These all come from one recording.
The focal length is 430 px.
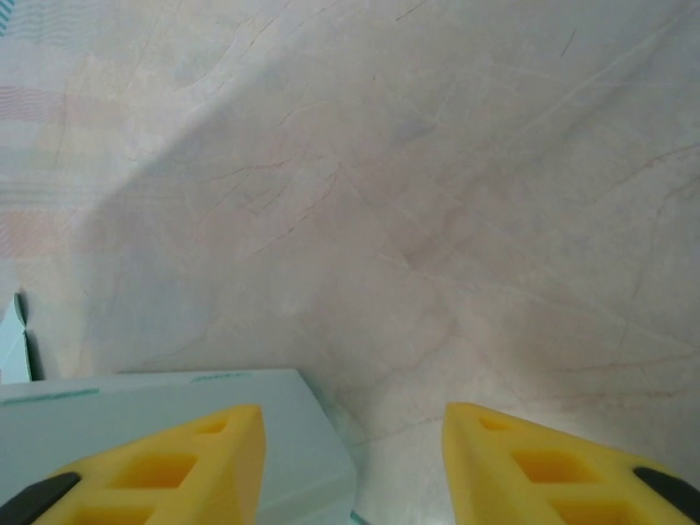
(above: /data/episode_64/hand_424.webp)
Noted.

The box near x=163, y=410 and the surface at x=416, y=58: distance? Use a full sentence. The surface at x=416, y=58 lies at a distance from the box near x=163, y=410 of about 11.8 centimetres.
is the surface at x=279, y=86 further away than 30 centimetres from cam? Nope.
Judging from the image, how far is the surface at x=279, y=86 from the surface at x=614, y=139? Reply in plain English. Straight-line distance, the surface at x=279, y=86 to the surface at x=614, y=139: 10.7 centimetres.
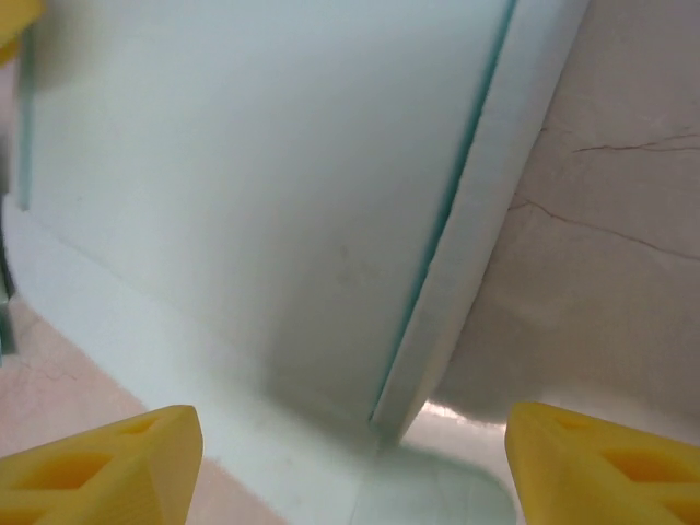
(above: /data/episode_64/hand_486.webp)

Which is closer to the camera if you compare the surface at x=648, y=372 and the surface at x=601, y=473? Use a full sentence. Between the surface at x=648, y=372 and the surface at x=601, y=473, the one closer to the camera is the surface at x=601, y=473.
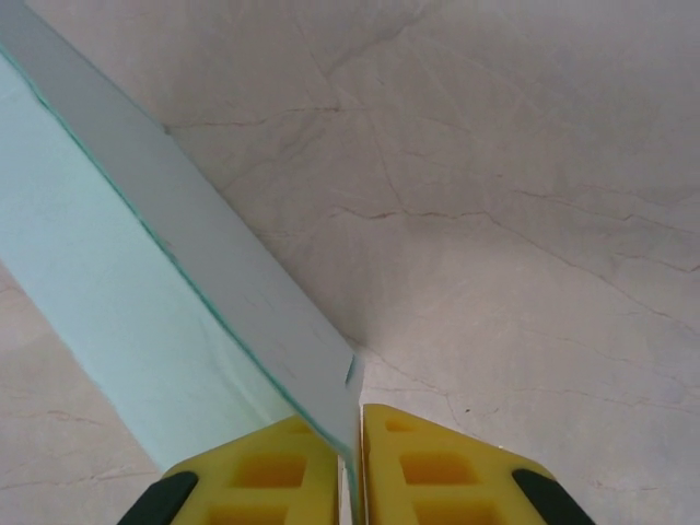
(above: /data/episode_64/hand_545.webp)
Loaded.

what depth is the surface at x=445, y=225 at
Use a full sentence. Seen from the camera, the surface at x=445, y=225 lies at a depth of 19.6 centimetres.
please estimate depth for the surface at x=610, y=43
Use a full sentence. The estimated depth of the surface at x=610, y=43 from the camera is 18.1 centimetres.
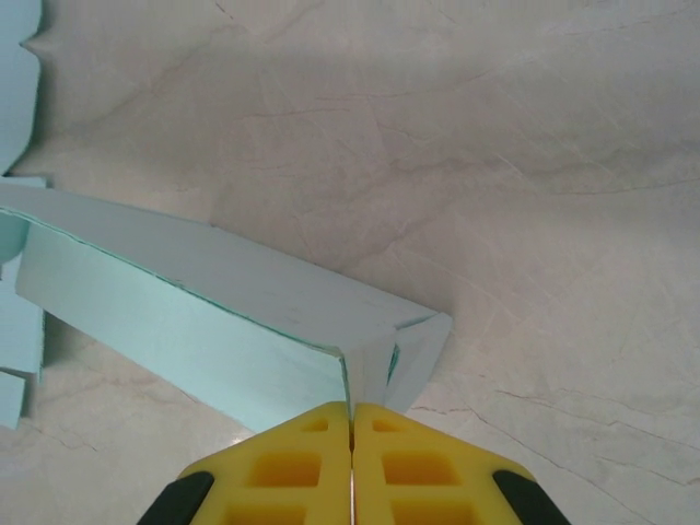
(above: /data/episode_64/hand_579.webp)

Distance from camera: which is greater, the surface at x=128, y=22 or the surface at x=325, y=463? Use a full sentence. Depth comparison of the surface at x=128, y=22 and the surface at x=325, y=463: the farther is the surface at x=128, y=22.
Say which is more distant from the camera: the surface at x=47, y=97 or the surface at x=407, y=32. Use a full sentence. Between the surface at x=407, y=32 and the surface at x=47, y=97, the one that lies farther from the camera is the surface at x=47, y=97.
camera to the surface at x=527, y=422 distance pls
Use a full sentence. The range from the camera to the surface at x=527, y=422 is 20.0 centimetres.
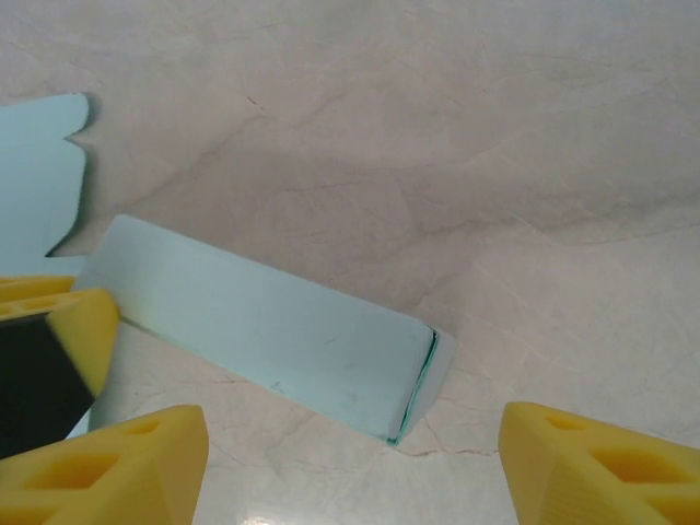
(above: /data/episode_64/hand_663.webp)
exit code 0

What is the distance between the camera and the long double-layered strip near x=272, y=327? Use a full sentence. In camera coordinates, the long double-layered strip near x=272, y=327 has a depth of 15.9 centimetres.
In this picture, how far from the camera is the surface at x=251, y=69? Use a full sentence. The image puts the surface at x=251, y=69 at a depth of 31.0 centimetres.
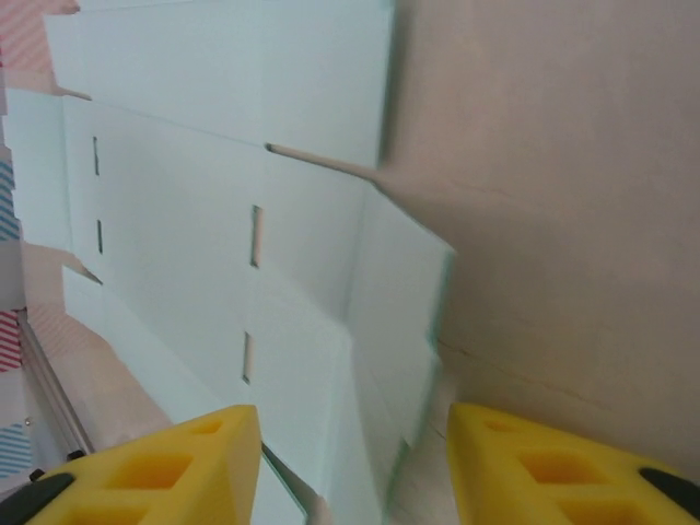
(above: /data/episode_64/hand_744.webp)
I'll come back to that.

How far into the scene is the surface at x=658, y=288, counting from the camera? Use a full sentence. The camera sees the surface at x=658, y=288 at a depth of 6.6 centimetres.
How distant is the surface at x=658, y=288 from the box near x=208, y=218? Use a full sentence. As the crow flies, the box near x=208, y=218 to the surface at x=658, y=288 is 13.4 centimetres.
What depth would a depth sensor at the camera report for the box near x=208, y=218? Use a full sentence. The estimated depth of the box near x=208, y=218 from the camera is 15.6 centimetres.
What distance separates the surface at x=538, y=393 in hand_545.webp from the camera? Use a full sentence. Looking through the camera, the surface at x=538, y=393 in hand_545.webp is about 19.5 centimetres away.
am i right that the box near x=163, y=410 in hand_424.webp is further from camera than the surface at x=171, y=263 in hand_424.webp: Nope.
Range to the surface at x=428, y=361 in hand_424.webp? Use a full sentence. The distance from the camera to the surface at x=428, y=361 in hand_424.webp is 11.9 centimetres.
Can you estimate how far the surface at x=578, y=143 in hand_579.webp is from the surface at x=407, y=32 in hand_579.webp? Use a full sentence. The real-world distance between the surface at x=407, y=32 in hand_579.webp and the surface at x=578, y=143 in hand_579.webp is approximately 10.4 centimetres.
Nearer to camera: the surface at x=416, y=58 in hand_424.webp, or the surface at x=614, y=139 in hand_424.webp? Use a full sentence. Of the surface at x=416, y=58 in hand_424.webp and the surface at x=614, y=139 in hand_424.webp, the lower depth value goes to the surface at x=614, y=139 in hand_424.webp.
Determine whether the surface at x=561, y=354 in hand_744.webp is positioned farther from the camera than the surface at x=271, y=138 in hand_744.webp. Nope.
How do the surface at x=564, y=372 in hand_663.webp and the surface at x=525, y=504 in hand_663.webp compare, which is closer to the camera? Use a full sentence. From the camera's viewpoint, the closer of the surface at x=564, y=372 in hand_663.webp and the surface at x=525, y=504 in hand_663.webp is the surface at x=525, y=504 in hand_663.webp.
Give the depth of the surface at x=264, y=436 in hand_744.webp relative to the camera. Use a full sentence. The image puts the surface at x=264, y=436 in hand_744.webp at a depth of 15.0 centimetres.
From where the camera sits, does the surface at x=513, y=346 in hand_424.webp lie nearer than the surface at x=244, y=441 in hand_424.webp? Nope.
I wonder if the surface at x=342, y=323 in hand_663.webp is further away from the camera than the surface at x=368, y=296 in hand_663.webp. Nope.
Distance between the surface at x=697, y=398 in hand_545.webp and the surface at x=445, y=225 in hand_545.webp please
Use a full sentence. The surface at x=697, y=398 in hand_545.webp and the surface at x=445, y=225 in hand_545.webp sit about 13.2 centimetres from each other.
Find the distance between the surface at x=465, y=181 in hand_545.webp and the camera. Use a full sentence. Looking through the camera, the surface at x=465, y=181 in hand_545.webp is about 19.4 centimetres away.
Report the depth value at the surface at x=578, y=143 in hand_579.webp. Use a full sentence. The distance from the camera to the surface at x=578, y=143 in hand_579.webp is 19.8 centimetres.
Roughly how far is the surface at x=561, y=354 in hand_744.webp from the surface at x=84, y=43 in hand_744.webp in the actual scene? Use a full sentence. As the crow flies, the surface at x=561, y=354 in hand_744.webp to the surface at x=84, y=43 in hand_744.webp is 24.8 centimetres.
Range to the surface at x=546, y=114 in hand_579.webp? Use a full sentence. The camera is separated from the surface at x=546, y=114 in hand_579.webp by 20.3 centimetres.
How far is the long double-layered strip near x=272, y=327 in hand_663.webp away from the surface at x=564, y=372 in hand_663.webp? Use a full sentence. The surface at x=564, y=372 in hand_663.webp lies at a distance from the long double-layered strip near x=272, y=327 in hand_663.webp of about 15.5 centimetres.
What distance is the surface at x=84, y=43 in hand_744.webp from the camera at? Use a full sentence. The camera's distance to the surface at x=84, y=43 in hand_744.webp comes out to 21.0 centimetres.
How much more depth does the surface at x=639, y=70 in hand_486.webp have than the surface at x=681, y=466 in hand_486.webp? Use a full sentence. Along the optical axis, the surface at x=639, y=70 in hand_486.webp is offset behind the surface at x=681, y=466 in hand_486.webp by 2.7 centimetres.
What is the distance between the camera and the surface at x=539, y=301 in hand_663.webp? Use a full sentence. The depth at the surface at x=539, y=301 in hand_663.webp is 22.7 centimetres.
